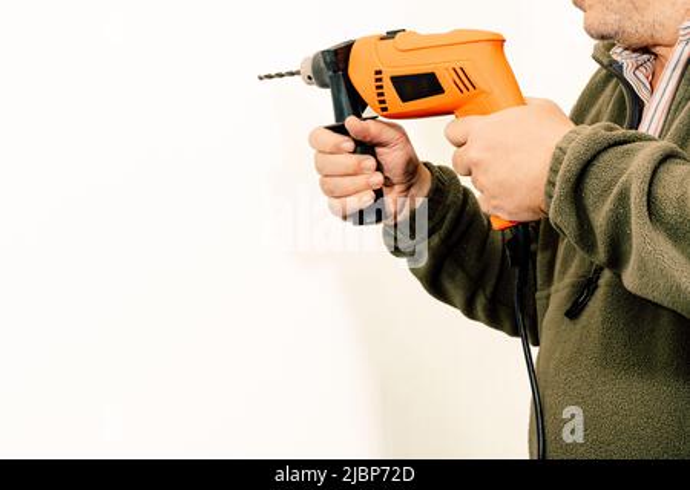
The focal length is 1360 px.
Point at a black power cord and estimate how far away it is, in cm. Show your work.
Location: (519, 303)
Edge pixels: (515, 230), (540, 457)
Size in pixels = sqrt((540 - 515)**2 + (457 - 230)**2) = 228 px
Real size ~ 24.0 cm
Depth = focal length * real size / size in pixels = 1360 * 24.0 / 228 = 143.2 cm
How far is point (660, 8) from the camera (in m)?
1.356
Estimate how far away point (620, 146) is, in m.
1.159
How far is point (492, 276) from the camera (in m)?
1.531
